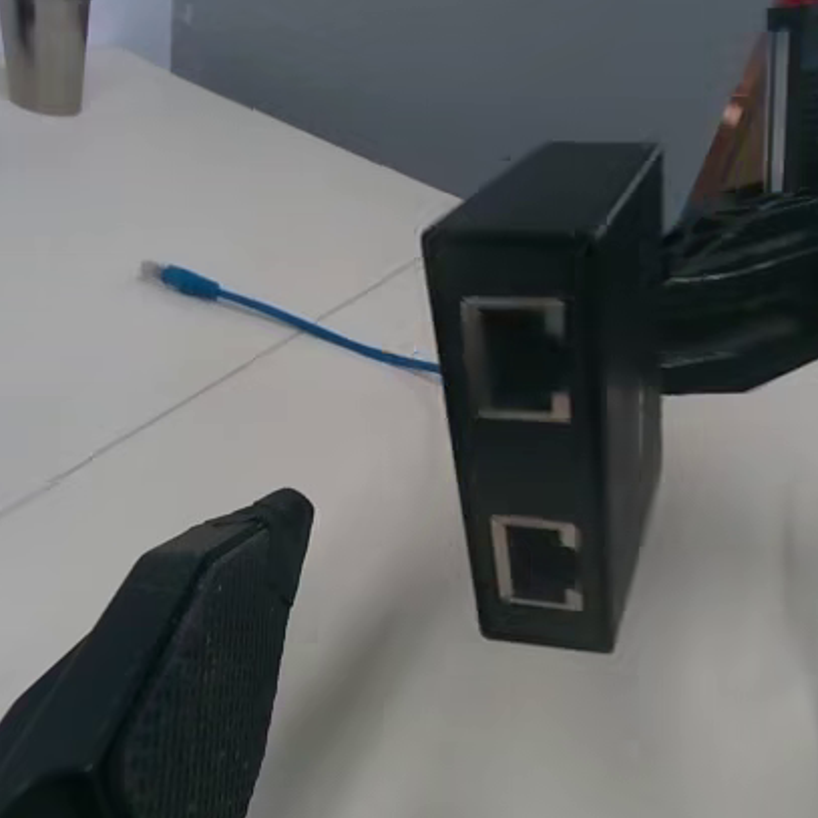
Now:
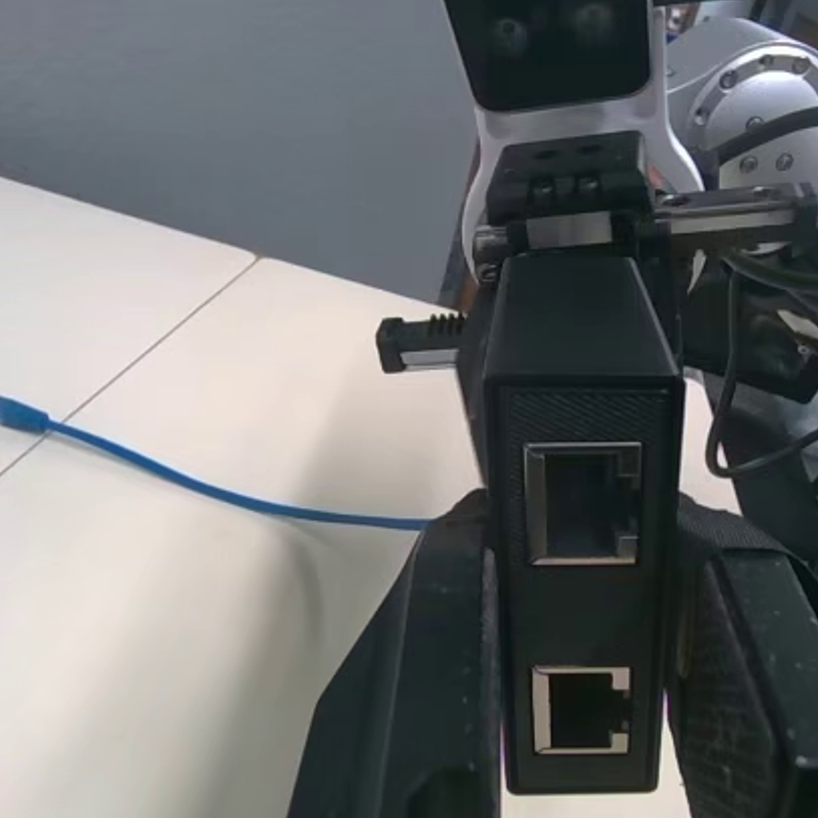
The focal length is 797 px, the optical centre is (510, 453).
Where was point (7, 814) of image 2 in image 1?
hidden
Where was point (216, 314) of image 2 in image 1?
hidden
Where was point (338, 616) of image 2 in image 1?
hidden
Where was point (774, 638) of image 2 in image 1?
on the gripper
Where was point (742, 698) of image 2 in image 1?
on the gripper
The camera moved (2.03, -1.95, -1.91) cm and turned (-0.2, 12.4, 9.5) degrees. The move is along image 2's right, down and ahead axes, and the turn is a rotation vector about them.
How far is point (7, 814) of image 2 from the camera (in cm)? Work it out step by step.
Same point in image 1: hidden, so can't triangulate
Depth by eye ≈ 23.3 cm
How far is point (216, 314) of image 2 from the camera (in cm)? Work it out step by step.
Same point in image 1: hidden, so can't triangulate
Depth by eye ≈ 52.7 cm
